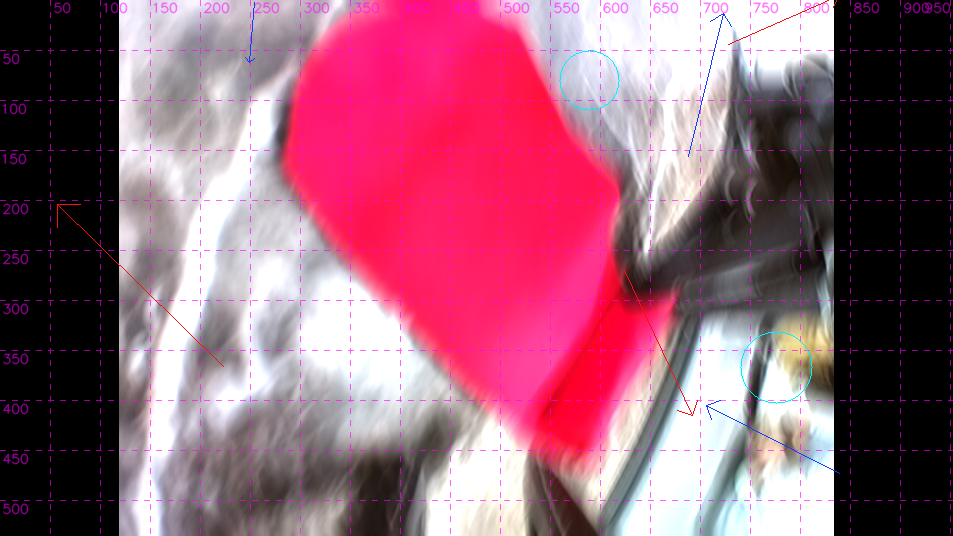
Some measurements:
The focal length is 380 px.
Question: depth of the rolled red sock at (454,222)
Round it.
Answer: Its depth is about 9 cm.

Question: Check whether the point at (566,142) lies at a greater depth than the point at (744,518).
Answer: no

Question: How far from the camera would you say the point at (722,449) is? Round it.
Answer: 48 cm from the camera.

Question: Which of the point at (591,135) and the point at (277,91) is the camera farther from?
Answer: Looks like the point at (591,135).

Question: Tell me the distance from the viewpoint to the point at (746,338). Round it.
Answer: 46 cm, roughly.

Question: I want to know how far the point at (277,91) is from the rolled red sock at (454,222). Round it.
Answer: approx 5 cm

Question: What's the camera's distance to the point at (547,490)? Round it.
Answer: Close to 7 cm.

